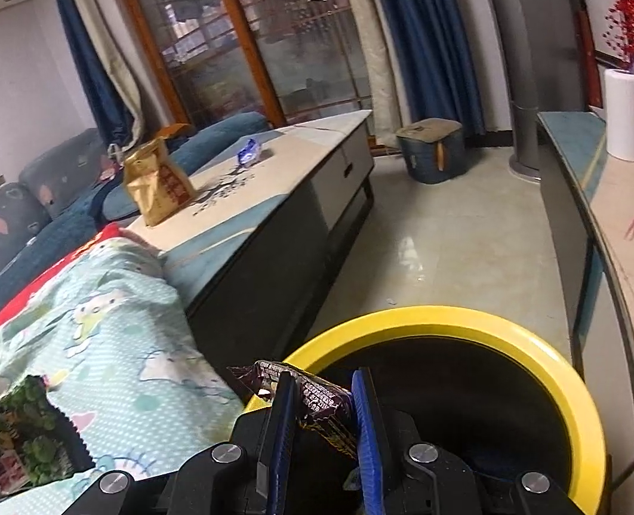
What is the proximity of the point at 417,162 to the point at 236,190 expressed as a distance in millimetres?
947

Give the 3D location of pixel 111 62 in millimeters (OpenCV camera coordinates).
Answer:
(-1549, -1544, 2214)

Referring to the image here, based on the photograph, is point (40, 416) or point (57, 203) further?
point (57, 203)

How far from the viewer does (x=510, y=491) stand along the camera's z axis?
6.2 cm

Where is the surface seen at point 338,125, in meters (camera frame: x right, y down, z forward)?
(0.086, -0.532, 1.406)

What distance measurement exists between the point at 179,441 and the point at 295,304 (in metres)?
0.811

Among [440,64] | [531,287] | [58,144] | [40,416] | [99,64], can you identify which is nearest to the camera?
[40,416]

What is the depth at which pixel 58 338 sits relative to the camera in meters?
0.380

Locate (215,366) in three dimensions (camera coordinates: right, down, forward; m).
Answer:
(-0.208, 0.218, 0.706)

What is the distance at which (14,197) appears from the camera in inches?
83.58

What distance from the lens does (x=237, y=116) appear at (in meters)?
2.218

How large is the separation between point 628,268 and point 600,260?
0.091m

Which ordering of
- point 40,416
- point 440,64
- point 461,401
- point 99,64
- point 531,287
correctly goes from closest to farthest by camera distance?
point 40,416 → point 461,401 → point 531,287 → point 440,64 → point 99,64

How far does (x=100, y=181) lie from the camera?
2551mm

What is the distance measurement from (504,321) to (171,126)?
9.402 ft

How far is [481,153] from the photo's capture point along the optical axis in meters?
1.814

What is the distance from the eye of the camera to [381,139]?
1.973 meters

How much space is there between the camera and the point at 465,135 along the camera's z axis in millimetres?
1770

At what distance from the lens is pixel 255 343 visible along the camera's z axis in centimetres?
85.0

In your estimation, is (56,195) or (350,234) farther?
(56,195)

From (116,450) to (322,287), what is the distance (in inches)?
39.44

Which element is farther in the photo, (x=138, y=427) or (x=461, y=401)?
(x=461, y=401)

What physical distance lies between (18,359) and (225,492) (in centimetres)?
48.8
